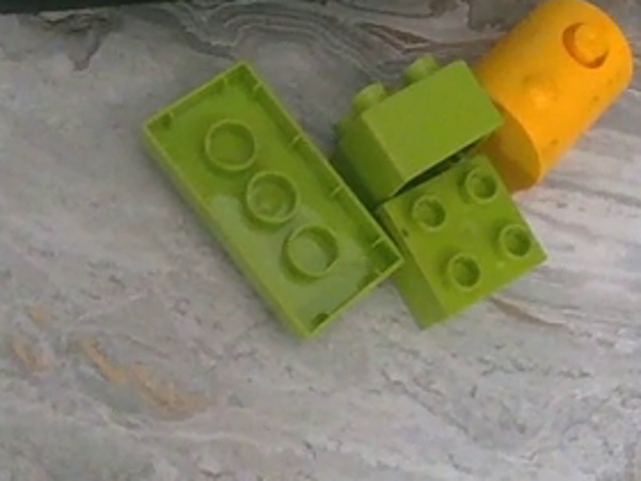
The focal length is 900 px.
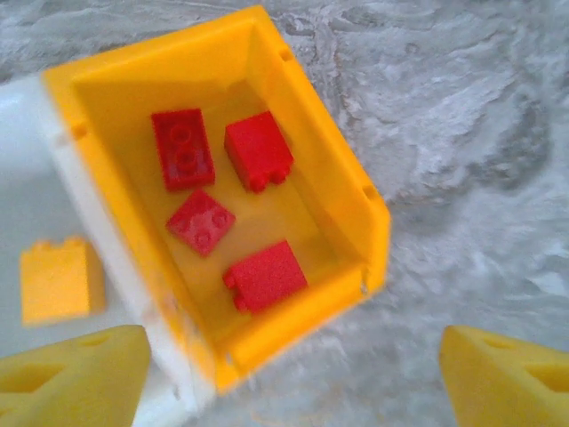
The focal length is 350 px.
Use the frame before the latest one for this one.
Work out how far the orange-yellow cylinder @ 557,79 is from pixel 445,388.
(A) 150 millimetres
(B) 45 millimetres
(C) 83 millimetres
(C)
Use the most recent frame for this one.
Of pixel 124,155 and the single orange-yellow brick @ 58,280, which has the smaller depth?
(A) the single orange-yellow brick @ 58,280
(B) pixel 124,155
(A)
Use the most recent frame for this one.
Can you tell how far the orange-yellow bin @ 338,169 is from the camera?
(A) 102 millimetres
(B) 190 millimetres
(B)
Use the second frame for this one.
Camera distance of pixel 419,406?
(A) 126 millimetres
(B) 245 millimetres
(B)
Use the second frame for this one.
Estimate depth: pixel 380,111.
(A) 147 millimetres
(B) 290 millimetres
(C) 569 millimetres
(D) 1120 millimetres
(B)
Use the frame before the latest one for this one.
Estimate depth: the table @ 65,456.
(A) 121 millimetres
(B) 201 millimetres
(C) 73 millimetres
(B)
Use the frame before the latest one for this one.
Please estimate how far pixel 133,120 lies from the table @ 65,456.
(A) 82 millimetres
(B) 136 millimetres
(A)
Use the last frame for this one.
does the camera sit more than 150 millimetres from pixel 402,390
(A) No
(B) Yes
(B)
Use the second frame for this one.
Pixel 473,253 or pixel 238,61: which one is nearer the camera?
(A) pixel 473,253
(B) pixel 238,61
(B)
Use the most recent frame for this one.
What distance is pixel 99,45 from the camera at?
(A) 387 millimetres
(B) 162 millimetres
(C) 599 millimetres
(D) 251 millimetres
(D)
